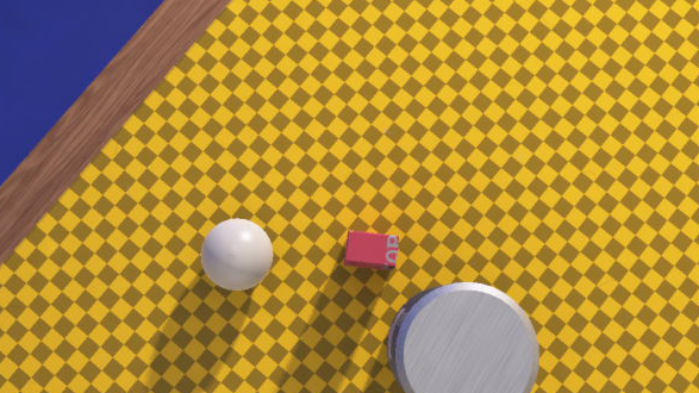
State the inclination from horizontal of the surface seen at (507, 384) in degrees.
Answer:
0 deg
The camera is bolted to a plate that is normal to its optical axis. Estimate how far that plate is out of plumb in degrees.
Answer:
84 deg
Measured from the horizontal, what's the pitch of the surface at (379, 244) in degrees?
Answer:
0 deg
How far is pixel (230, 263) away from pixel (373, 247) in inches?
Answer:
3 inches
